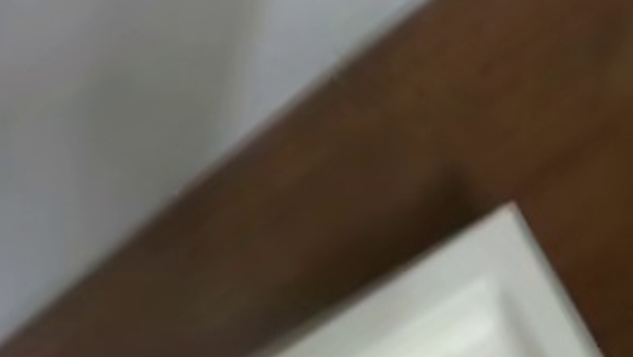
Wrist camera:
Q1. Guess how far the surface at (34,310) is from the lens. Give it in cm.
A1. About 51.8 centimeters

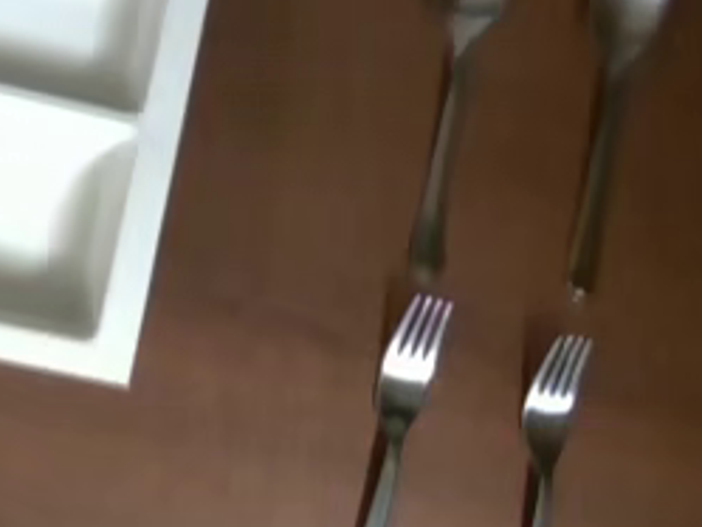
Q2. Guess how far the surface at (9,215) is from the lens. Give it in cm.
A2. About 42.4 centimeters

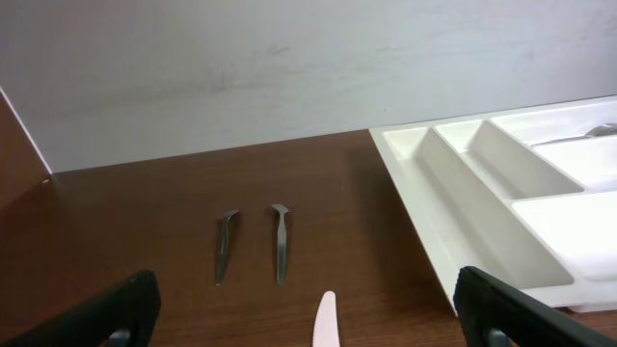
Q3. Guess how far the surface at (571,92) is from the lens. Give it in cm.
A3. About 59.8 centimeters

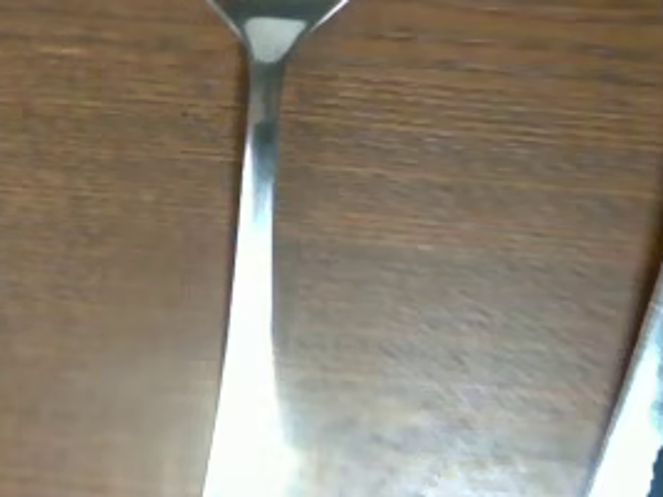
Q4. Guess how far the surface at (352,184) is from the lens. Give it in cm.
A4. About 16.3 centimeters

